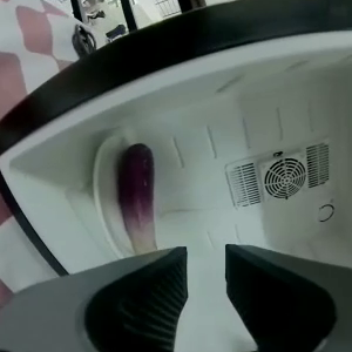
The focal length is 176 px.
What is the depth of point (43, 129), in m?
0.09
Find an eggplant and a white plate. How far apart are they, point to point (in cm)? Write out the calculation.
Eggplant: at (135, 195), depth ≈ 21.6 cm
White plate: at (104, 174), depth ≈ 21.1 cm
Gap in the image plane ≈ 4.8 cm
Depth gap = 21.6 − 21.1 = 0.5 cm
Straight-line distance = √(gap in the image plane² + depth gap²) = √(4.8² + 0.5²) = 4.8 cm
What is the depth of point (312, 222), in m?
0.36
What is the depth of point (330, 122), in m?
0.28
